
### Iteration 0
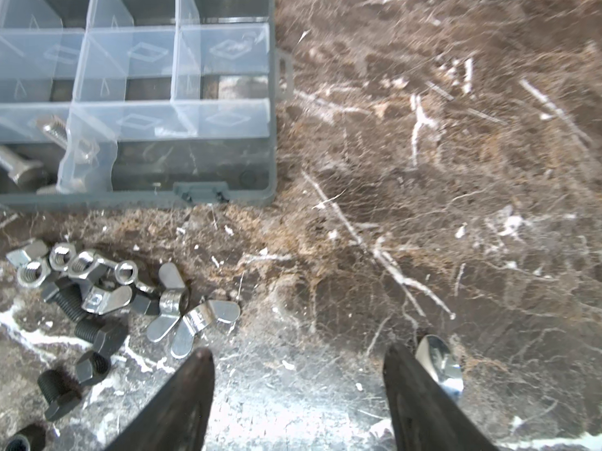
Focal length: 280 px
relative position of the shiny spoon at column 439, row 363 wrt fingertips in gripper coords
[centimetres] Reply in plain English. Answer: 10.3 cm to the right, 10.2 cm down and 6.8 cm forward to reach the shiny spoon at column 439, row 363.

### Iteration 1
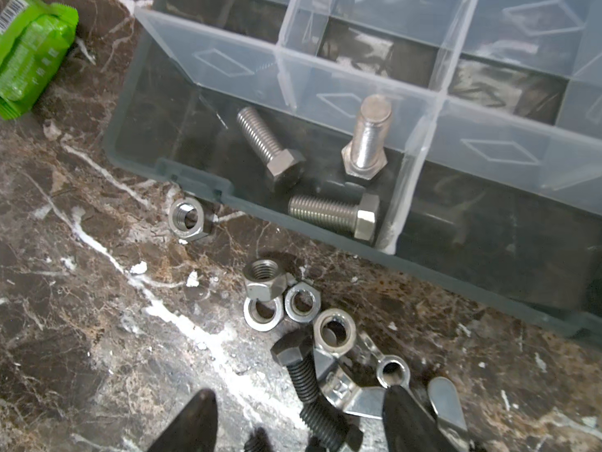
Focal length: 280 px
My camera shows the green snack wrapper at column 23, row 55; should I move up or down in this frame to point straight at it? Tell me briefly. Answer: Up.
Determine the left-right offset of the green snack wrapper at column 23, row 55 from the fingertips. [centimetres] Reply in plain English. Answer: Roughly 18.6 cm to the left for the green snack wrapper at column 23, row 55.

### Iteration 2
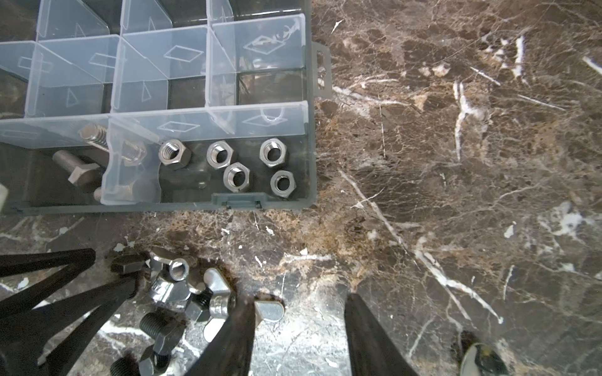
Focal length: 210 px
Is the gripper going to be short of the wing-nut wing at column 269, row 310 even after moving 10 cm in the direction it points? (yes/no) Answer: No

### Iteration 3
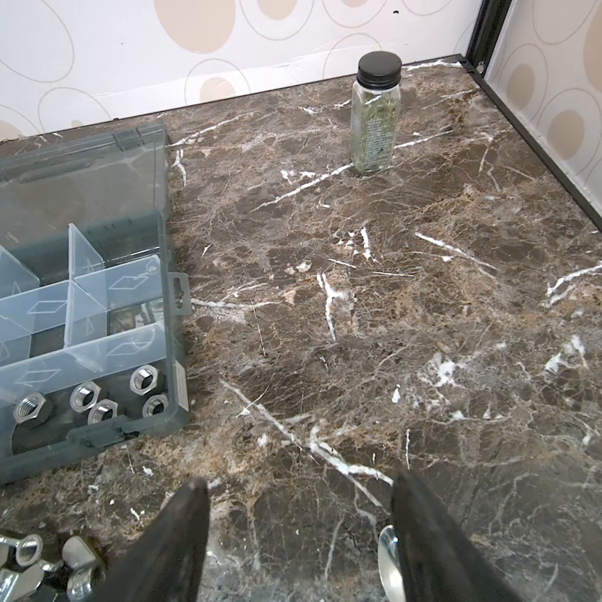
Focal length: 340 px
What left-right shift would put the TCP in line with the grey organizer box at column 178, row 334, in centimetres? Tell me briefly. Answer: Something like 10.1 cm to the left.
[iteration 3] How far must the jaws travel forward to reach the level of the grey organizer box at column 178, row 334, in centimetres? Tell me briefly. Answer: About 18.0 cm, forward only.
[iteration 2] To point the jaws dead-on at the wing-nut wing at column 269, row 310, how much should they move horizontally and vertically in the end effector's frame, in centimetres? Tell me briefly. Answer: 2.5 cm to the left and 8.0 cm down, roughly.
